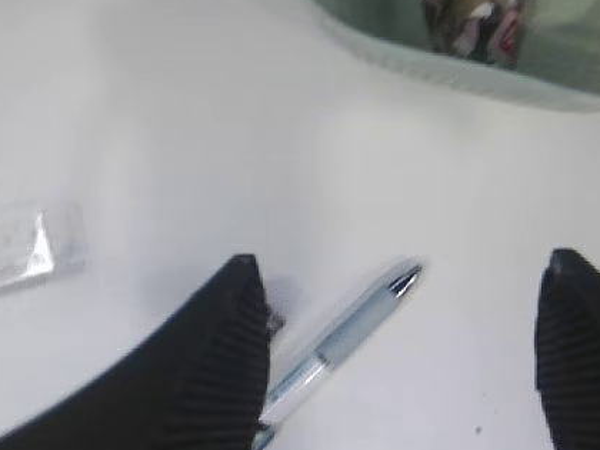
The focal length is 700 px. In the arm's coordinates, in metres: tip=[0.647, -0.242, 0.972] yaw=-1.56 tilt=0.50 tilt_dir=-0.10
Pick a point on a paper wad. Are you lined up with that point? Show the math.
Paper wad: at (476, 7)
Going straight down, the gripper lands at: (364, 213)
Error right in the picture ≈ 0.046 m
Error up in the picture ≈ 0.086 m
Picture right, in the arm's axes = (cos(yaw), sin(yaw)) = (cos(-1.56), sin(-1.56)) = (0.011, -1.000)
Picture up, in the arm's axes = (-sin(yaw), cos(yaw)) = (1.000, 0.011)
Move = error right × picture right + error up × picture up = 0.046 × (0.011, -1.000) + 0.086 × (1.000, 0.011) = (0.087, -0.045) m
Target = tip + move = (0.647, -0.242) + (0.087, -0.045) = (0.734, -0.287) m
Length of the move = √(0.087² + (-0.045)²) = 0.098 m
Lined up (within 0.02 m)? 0.098 ≥ 0.02, so no
